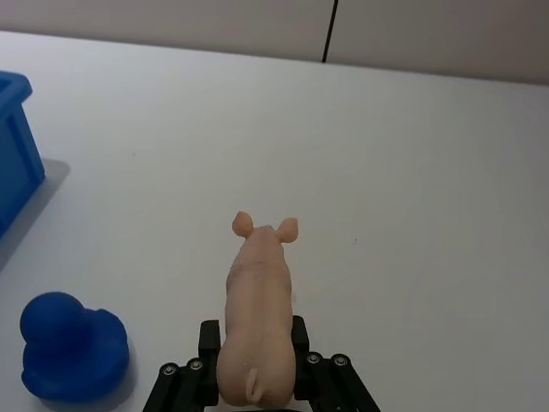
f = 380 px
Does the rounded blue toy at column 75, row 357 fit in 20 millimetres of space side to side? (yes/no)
No.

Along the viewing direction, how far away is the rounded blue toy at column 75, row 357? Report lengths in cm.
16.0 centimetres from the camera.

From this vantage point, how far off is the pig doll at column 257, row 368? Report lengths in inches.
Maybe 5.6 inches.

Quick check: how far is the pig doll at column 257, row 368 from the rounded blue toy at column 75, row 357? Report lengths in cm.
Around 7.8 centimetres.

